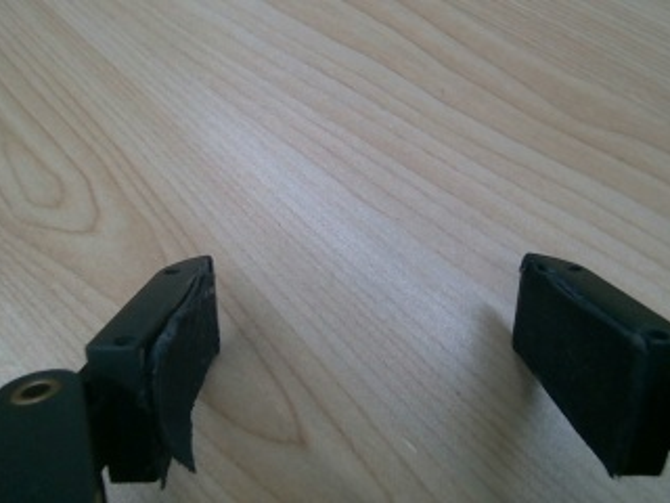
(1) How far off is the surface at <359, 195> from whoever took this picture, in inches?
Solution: Estimated at 4.9 in.
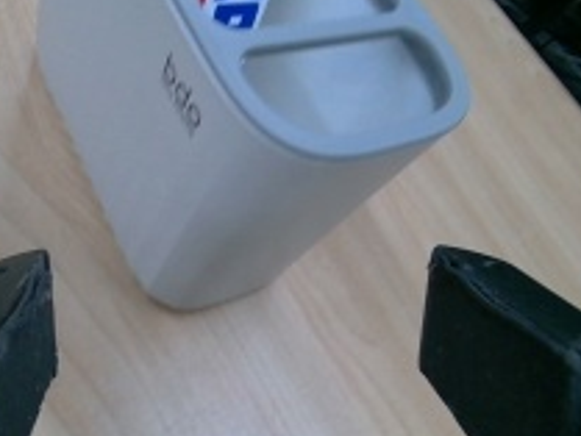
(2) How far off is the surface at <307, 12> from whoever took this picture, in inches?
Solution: Estimated at 8.5 in.
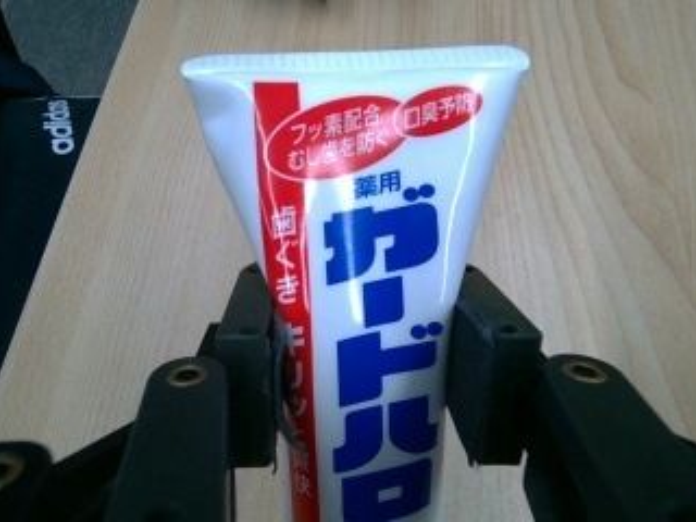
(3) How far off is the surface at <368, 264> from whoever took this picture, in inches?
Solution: Estimated at 3.0 in.
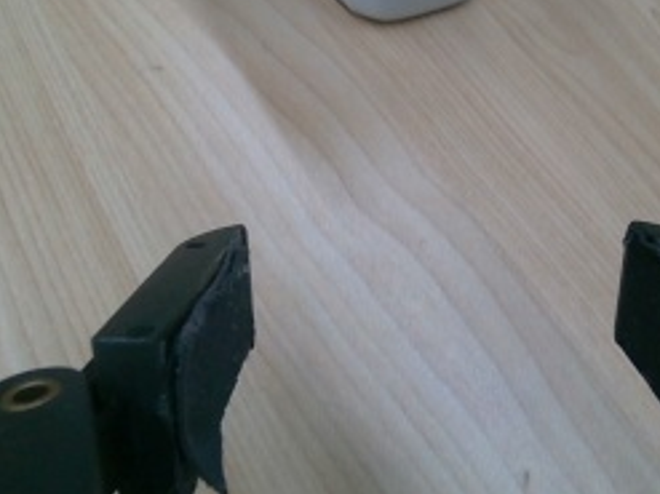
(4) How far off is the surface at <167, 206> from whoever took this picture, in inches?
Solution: Estimated at 7.1 in.
